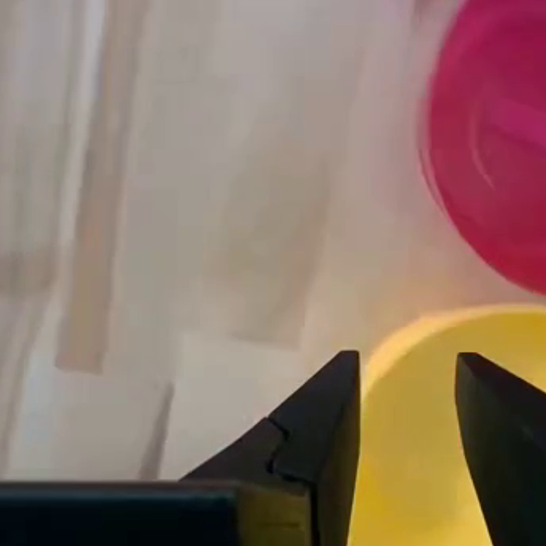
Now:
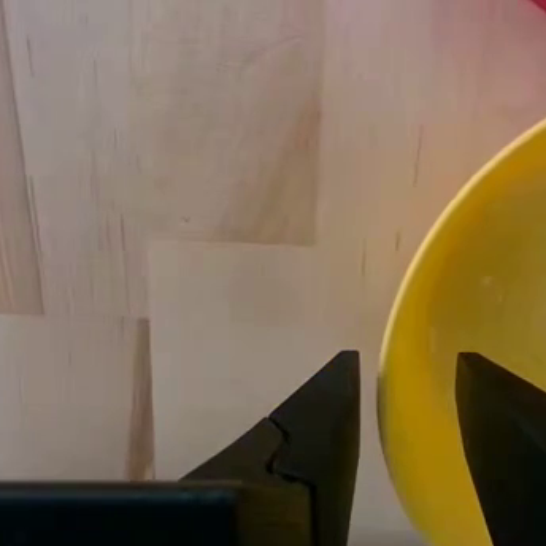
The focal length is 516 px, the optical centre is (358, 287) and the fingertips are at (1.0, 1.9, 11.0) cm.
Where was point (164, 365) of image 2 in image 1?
[179, 417]
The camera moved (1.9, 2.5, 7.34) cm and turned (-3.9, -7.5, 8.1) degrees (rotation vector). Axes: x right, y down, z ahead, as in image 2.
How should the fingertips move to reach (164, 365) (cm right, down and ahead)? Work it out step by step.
Match in image 1: (179, 417)
Lens distortion: small
With the camera's turn undone = (179, 417) rotated by (3.9, 7.5, -8.1) degrees = (270, 395)
Shift in x = 270 - 164 = 106 px
Pixels from centre = 270 - 358 = -88 px
Depth = (focal length * move right - pixels from centre * move ahead) / shift = (516 * 1.9 - (-88) * 7.34) / 106 = (980.4 - (-645.92)) / 106 = 1626.32 / 106 = 15.3 cm
Right of the camera = (x - centre x) * depth / focal length = (164 - 358) * 15.3 / 516 = -5.8 cm
Down from the camera = (y - centre y) * depth / focal length = (365 - 287) * 15.3 / 516 = 2.3 cm
From the fingertips = (right, down, depth) - fingertips = (-5.8, 2.3, 15.3) - (1.0, 1.9, 11.0) = (-6.8, 0.4, 4.3) cm
If I closed now, would that point be between the fingertips? no
